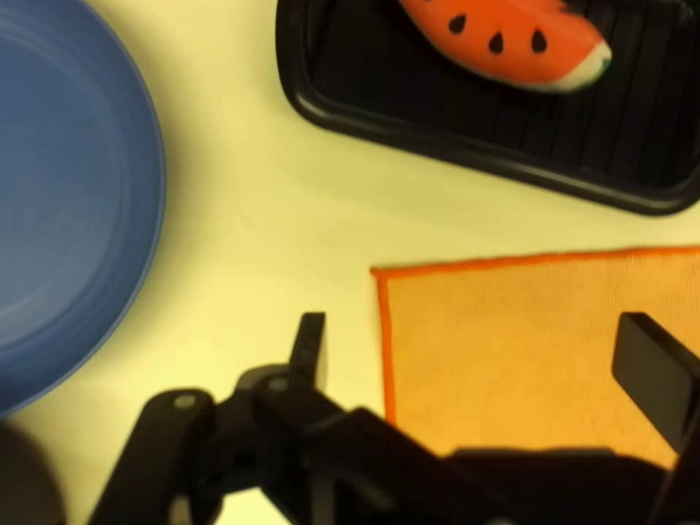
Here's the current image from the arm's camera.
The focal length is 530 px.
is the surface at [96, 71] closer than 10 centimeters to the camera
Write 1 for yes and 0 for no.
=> 0
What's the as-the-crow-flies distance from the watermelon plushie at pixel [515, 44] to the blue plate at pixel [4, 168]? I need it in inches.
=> Around 11.0 inches.
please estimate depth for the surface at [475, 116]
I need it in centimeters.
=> The camera is 30.4 centimeters from the surface at [475, 116].
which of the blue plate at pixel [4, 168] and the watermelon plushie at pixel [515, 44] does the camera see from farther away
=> The blue plate is deeper.
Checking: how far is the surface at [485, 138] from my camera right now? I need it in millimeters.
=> Looks like 303 millimeters.
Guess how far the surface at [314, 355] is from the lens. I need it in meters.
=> I'd estimate 0.131 meters.
